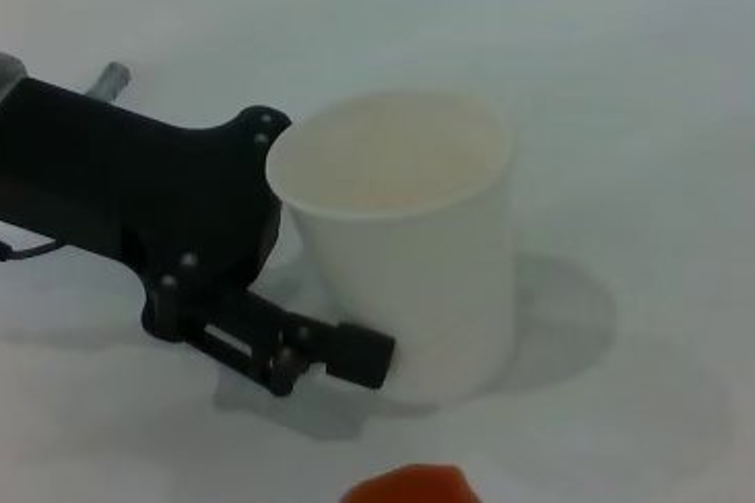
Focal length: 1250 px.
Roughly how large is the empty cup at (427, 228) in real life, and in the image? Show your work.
Real span ~ 9.9 cm
Endpoints: (358, 98), (502, 367)
Span in the image = sqrt((502 - 358)**2 + (367 - 98)**2) = 305 px
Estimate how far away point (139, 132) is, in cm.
38.0
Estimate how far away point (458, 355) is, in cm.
39.2
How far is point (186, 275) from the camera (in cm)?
36.7
